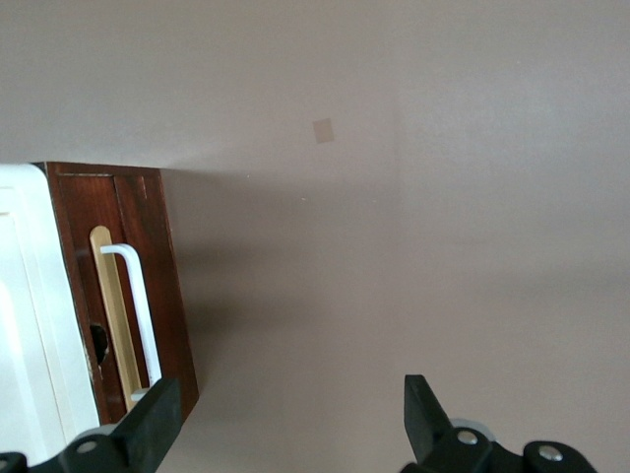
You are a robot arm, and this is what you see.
Which one is closer to the lens, the spot at pixel (53,439) or the handle located at (139,315), in this image?
the spot at pixel (53,439)
So how far away from us is the spot at pixel (343,394) in this picture? No need to be exact.
about 568 mm
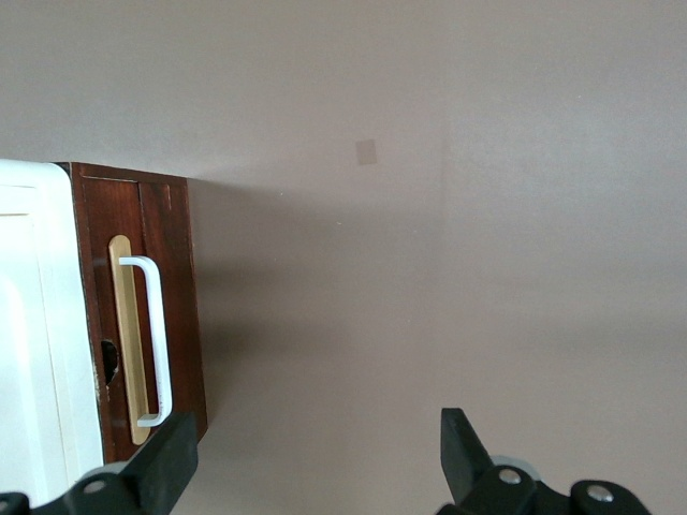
Which one is closer to the lens, the spot at pixel (295,488) or the white bar handle located at (157,334), in this image?
the white bar handle located at (157,334)
So how far away from us is the spot at pixel (538,273) in this picture? No need to be exact.
about 520 mm
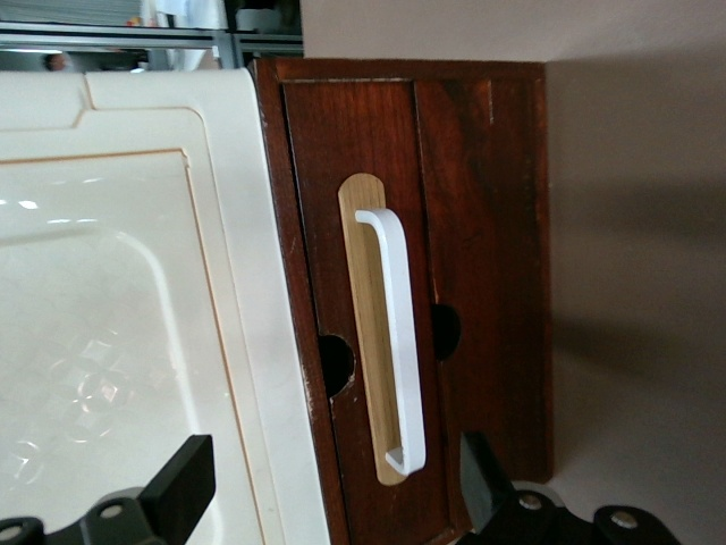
Which one is closer to the lens, the tan strip located at (364,284) or the spot at pixel (177,310), in this image?
the spot at pixel (177,310)
So how far away from us is the white U-shaped bar handle located at (398,342) in this picture? No need to be exact.
about 250 mm
